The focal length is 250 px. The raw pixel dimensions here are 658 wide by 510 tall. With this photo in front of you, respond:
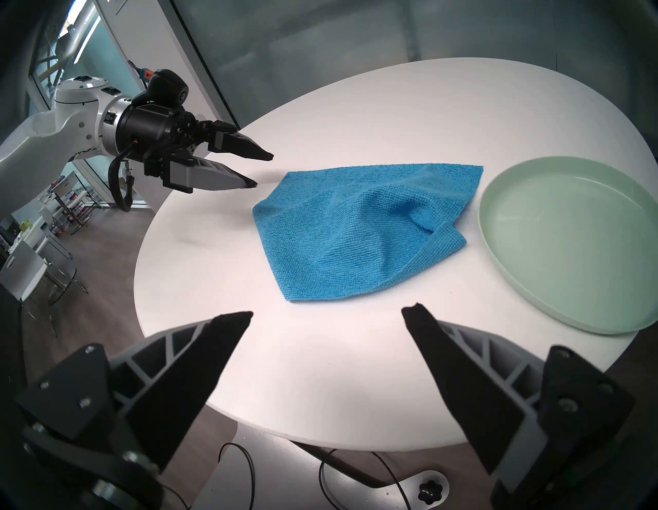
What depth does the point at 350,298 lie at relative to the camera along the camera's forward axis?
0.21 metres

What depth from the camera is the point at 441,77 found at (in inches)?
19.69

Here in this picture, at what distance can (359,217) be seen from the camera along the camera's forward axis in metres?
0.22

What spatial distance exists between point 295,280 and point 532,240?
207 mm

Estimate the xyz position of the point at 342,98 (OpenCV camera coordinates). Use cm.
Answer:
(4.2, -37.2, 59.4)

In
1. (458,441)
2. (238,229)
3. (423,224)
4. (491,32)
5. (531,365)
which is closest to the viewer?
(531,365)

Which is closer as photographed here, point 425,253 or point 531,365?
point 531,365

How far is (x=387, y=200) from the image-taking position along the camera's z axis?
21.9 cm

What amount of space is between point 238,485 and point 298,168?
885 millimetres

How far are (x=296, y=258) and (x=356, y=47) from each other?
89.2 centimetres

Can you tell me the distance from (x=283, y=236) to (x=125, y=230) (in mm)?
3239

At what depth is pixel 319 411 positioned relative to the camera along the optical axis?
157 mm

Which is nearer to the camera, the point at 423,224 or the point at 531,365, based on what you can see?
the point at 531,365

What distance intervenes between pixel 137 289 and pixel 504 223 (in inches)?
17.82

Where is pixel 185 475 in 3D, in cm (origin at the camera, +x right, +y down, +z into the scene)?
(-56.9, 92.3, 80.4)

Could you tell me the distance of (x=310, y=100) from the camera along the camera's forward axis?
2.218 feet

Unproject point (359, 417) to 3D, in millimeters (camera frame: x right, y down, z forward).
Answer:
(22, 106, 147)

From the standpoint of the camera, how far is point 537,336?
14.0 cm

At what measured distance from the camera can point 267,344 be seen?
20.5 centimetres

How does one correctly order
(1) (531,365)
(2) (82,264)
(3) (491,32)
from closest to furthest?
1. (1) (531,365)
2. (3) (491,32)
3. (2) (82,264)

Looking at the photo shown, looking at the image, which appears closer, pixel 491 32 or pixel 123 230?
pixel 491 32

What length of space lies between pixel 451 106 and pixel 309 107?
37.7 centimetres

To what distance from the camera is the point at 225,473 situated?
0.64 m
